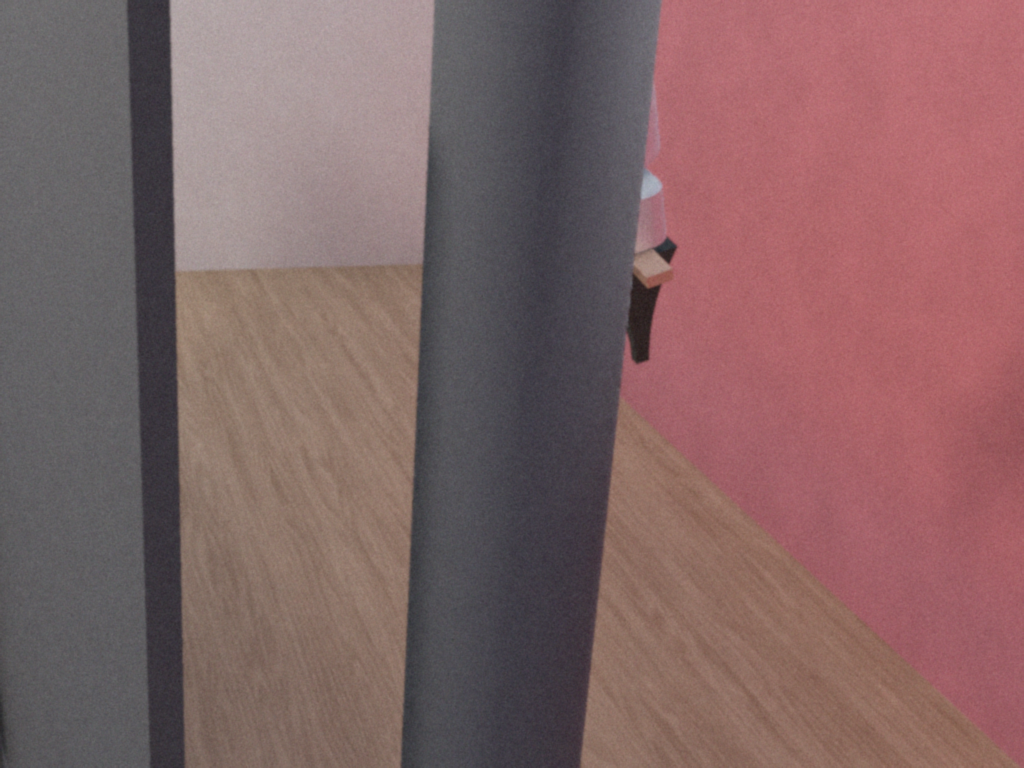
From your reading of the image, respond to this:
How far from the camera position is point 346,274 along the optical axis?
1.57 metres

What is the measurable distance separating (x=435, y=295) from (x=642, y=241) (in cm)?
29.5

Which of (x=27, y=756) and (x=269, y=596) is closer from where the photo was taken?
(x=27, y=756)

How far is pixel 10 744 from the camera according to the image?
569mm

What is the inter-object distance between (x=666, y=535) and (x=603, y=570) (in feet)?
0.26

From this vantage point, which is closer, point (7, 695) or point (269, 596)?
point (7, 695)

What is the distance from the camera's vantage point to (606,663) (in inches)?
33.36

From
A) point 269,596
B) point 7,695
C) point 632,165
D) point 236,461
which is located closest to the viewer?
point 632,165

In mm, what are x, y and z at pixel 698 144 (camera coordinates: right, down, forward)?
(183, -235, 1330)

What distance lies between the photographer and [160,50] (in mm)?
254

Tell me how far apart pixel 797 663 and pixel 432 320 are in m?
0.65

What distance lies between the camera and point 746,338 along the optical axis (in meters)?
1.26

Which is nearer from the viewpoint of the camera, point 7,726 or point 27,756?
point 27,756

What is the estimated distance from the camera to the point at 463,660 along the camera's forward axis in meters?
0.30

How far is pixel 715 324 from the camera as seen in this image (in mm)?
1319

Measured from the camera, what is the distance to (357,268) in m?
1.60

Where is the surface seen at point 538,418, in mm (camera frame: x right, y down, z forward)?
(5, 7, 272)

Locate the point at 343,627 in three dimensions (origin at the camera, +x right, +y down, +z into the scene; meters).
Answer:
(-0.107, 0.155, 0.865)

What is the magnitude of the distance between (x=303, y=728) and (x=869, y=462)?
53.5 centimetres

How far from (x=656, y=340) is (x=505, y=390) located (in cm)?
118.5

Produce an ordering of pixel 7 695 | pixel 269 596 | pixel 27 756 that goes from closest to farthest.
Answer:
1. pixel 27 756
2. pixel 7 695
3. pixel 269 596

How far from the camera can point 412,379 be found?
127.7cm

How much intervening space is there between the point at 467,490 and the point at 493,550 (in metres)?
0.01
